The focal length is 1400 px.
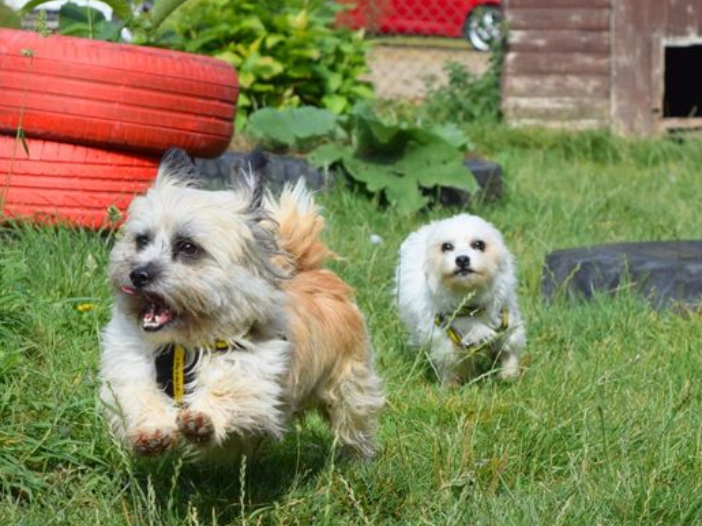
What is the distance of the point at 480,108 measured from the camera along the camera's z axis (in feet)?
44.3

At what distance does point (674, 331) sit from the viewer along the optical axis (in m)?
6.06

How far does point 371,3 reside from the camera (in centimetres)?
1518

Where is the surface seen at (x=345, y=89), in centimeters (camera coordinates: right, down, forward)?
(-4, -131, 1067)

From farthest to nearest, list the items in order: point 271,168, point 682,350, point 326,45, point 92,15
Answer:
point 326,45 > point 271,168 > point 92,15 > point 682,350

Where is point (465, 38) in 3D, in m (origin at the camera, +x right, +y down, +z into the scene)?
(1.84, -3.61, 22.84)

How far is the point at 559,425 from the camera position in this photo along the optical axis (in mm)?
4571

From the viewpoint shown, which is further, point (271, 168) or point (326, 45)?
point (326, 45)

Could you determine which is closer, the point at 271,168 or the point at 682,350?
the point at 682,350

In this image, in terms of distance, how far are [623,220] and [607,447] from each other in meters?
4.79

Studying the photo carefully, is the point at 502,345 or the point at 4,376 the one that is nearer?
the point at 4,376

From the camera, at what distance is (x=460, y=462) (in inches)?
167

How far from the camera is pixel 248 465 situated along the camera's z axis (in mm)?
4197

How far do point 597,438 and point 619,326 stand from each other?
65.1 inches

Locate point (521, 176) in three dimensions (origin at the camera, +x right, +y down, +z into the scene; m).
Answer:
(1.24, -0.63, 10.28)

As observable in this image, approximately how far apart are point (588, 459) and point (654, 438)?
0.33 metres

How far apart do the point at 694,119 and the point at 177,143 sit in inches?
336

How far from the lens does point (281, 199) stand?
4.53 metres

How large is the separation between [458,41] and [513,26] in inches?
325

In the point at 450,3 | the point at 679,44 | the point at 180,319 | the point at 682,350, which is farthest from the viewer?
the point at 450,3

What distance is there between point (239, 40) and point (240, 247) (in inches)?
269

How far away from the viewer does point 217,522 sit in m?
3.93

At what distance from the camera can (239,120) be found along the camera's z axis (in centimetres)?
1002
